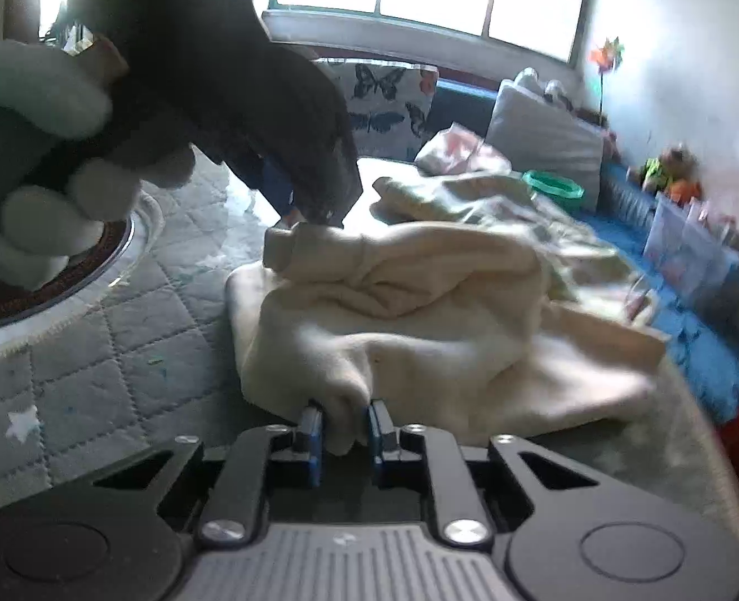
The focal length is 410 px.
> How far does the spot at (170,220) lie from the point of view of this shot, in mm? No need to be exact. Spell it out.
three hundred forty-two millimetres
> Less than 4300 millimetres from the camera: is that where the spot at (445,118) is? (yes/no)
yes
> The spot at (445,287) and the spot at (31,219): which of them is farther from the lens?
the spot at (445,287)
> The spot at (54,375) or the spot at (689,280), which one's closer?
the spot at (54,375)
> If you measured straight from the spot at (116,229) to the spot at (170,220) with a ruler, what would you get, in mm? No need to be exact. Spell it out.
fifty-two millimetres
